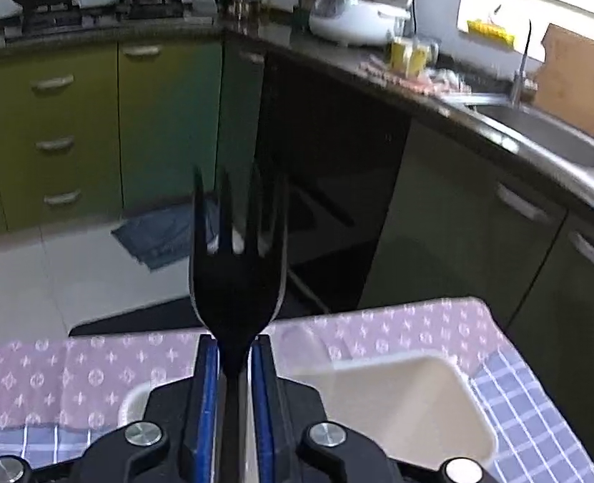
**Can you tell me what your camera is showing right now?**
I'm in a kitchen with green cabinets, holding up a black fork above a cloth-covered surface with a pale tray on it.

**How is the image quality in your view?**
It's a bit soft and grainy, with a bright patch near the window at the top right.

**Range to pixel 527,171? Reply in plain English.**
The depth is 724 millimetres.

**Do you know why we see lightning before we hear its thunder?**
Light travels much faster than sound, so the flash reaches us first.

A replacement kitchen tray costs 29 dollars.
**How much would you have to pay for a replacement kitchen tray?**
29 dollars

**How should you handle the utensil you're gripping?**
I should keep a steady grip on its handle and keep the prongs from hitting anything.

